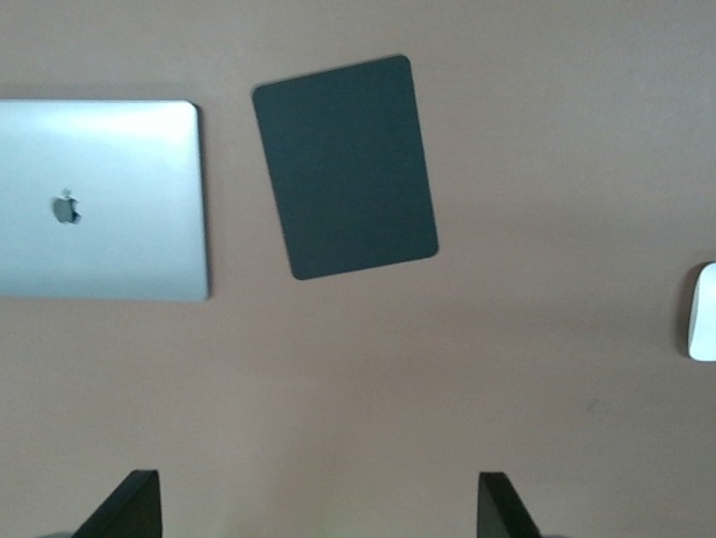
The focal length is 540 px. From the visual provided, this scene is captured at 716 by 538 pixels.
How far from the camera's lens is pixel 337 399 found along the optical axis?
63.2cm

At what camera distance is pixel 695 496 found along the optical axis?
64.9 centimetres

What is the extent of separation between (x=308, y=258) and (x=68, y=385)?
33.4 centimetres

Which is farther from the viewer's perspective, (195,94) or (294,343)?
(294,343)

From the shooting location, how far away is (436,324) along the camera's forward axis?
607 mm

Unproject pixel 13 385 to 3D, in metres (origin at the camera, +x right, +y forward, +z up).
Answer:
(-0.419, 0.640, -0.141)

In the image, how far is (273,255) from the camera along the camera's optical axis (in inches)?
23.38

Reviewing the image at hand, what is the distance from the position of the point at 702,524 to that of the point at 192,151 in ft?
2.46

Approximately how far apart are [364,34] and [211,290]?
314 millimetres

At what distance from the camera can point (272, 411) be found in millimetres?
638

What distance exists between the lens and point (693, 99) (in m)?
0.55

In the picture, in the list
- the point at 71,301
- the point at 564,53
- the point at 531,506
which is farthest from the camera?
the point at 531,506

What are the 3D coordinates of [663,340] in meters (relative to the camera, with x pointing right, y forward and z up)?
(0.345, 0.605, -0.081)

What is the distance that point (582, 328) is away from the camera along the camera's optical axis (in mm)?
604

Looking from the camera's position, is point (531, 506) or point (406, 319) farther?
point (531, 506)

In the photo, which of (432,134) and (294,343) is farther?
(294,343)

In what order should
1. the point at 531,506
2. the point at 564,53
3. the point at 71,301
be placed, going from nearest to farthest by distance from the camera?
the point at 564,53, the point at 71,301, the point at 531,506

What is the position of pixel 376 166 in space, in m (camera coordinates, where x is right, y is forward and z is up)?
(0.019, 0.568, 0.106)

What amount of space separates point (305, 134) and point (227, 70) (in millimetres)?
100

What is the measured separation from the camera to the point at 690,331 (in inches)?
22.99

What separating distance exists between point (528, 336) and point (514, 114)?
0.789ft

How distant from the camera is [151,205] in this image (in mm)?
576

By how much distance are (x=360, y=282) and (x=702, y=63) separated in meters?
0.40
